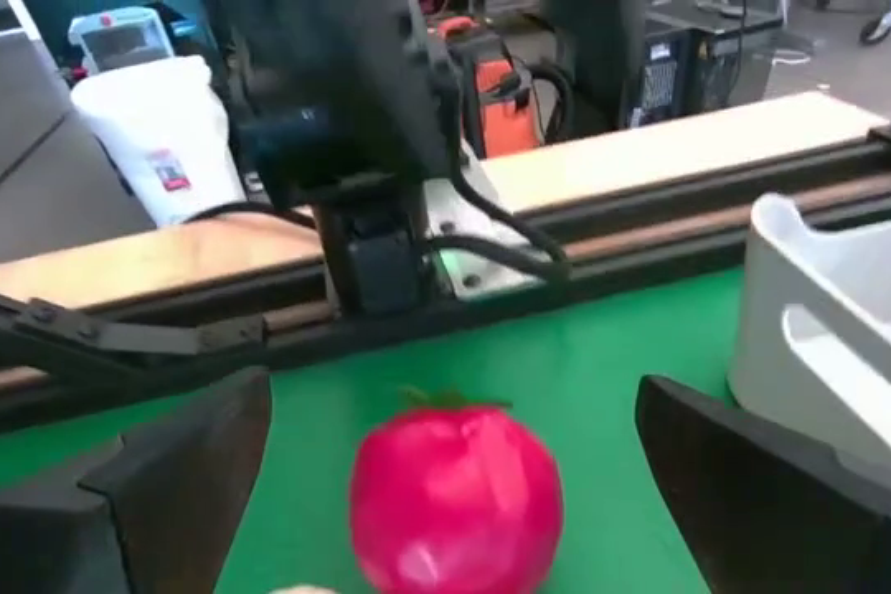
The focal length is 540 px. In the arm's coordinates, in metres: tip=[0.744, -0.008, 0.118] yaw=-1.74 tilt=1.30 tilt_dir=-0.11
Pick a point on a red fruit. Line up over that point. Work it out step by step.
Red fruit: pixel (457, 497)
Where the gripper would land: (489, 537)
Error right in the image ≈ -0.006 m
Error up in the image ≈ 0.008 m
Image right, in the arm's axes = (cos(yaw), sin(yaw)) = (cos(-1.74), sin(-1.74)) = (-0.168, -0.986)
Image up, in the arm's axes = (-sin(yaw), cos(yaw)) = (0.986, -0.168)
Move = error right · image right + error up · image up = -0.006 · (-0.168, -0.986) + 0.008 · (0.986, -0.168) = (0.009, 0.005) m
Goal = tip + move = (0.744, -0.008) + (0.009, 0.005) = (0.753, -0.003) m
Distance to move = √(0.009² + 0.005²) = 0.010 m
Already lined up (within 0.02 m)? 0.010 < 0.02, so yes
